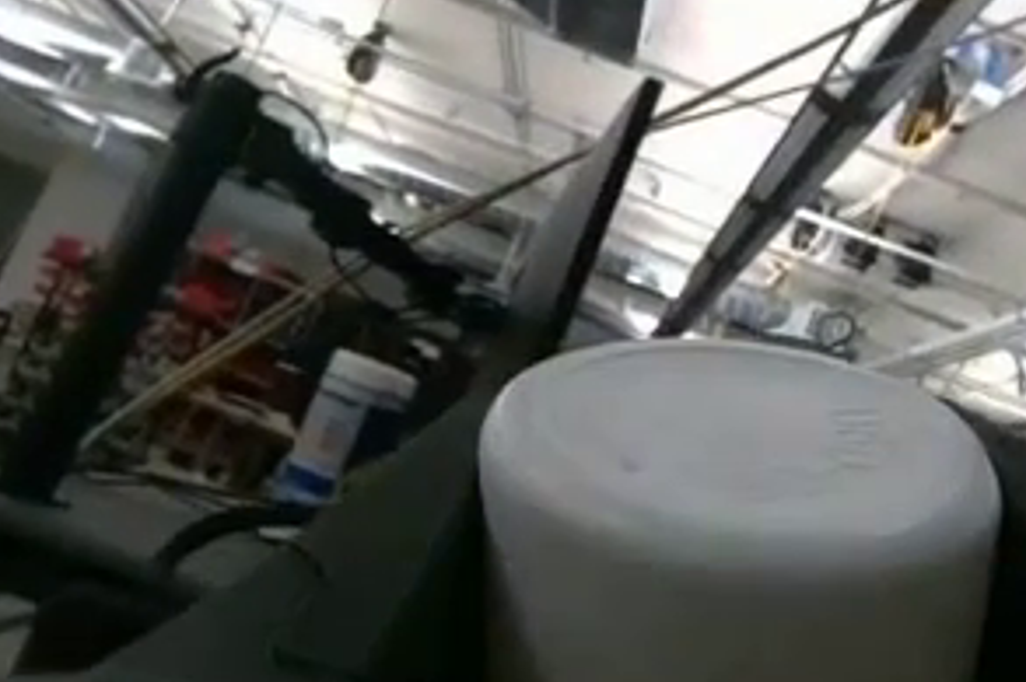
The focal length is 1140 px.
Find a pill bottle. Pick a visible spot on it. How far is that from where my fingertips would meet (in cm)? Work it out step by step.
Where the fingertips would meet: at (710, 450), depth ≈ 11.0 cm
Pill bottle: at (744, 575), depth ≈ 7.3 cm
Forward = object depth - fingertip depth = 7.3 - 11.0 = -3.7 cm
Right of the fingertips ≈ -0.1 cm
Down from the fingertips ≈ 0.2 cm
Distance = √(forward² + right² + down²) = √((-3.7)² + (-0.1)² + 0.2²) = 3.7 cm
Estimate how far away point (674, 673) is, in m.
0.074
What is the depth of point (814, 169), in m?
3.166
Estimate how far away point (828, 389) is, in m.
0.093
